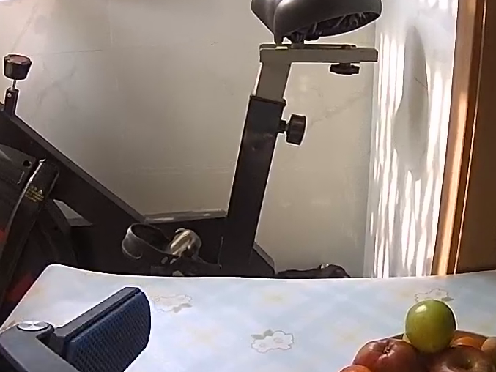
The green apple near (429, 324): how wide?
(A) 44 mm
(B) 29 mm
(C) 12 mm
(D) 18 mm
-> A
